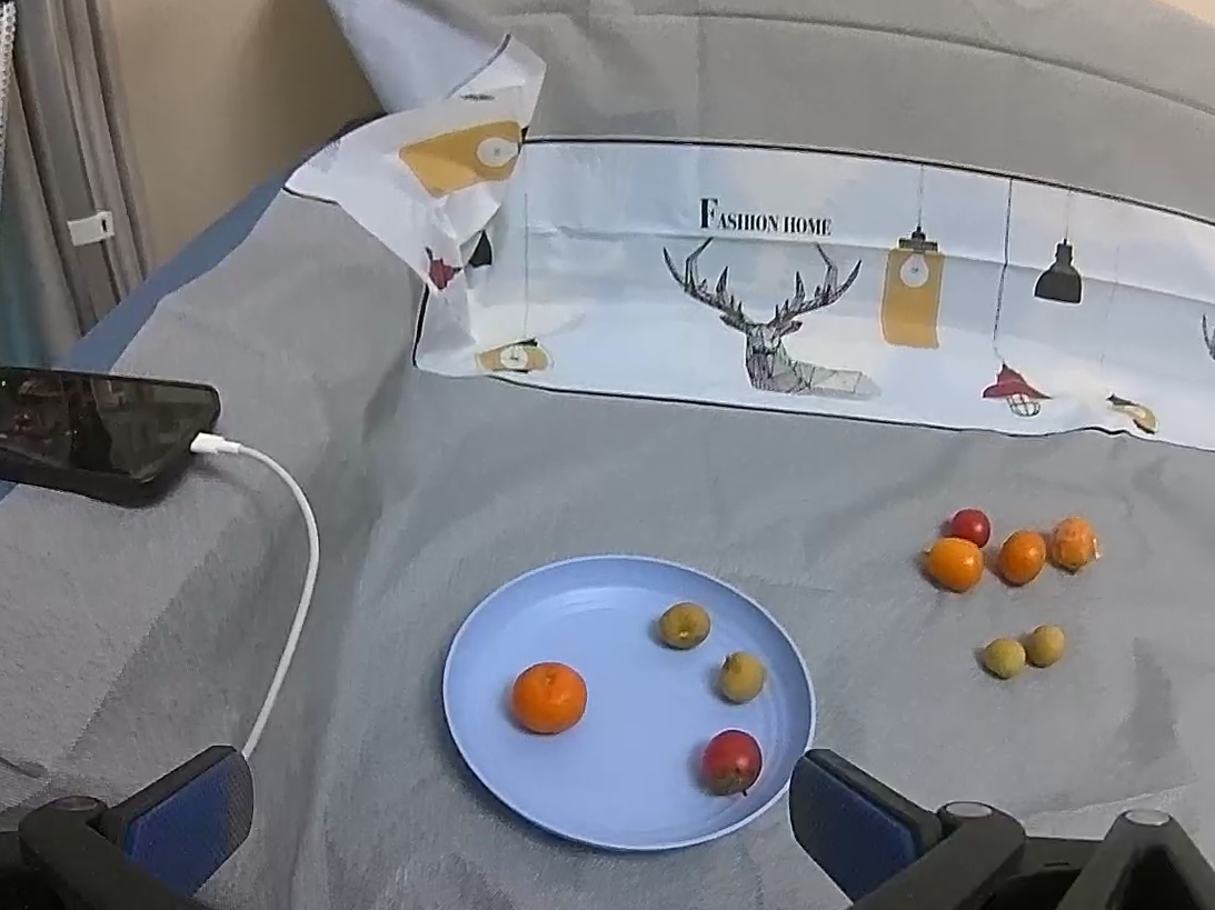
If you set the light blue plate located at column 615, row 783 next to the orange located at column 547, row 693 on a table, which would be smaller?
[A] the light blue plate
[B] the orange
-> B
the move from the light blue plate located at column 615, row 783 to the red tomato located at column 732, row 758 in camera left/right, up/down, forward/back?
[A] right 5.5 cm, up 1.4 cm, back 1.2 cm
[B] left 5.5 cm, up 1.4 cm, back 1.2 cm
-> A
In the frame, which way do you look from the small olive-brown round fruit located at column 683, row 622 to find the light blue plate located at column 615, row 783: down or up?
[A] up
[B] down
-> B
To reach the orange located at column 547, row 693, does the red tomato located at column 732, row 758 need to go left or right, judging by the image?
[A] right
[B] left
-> B
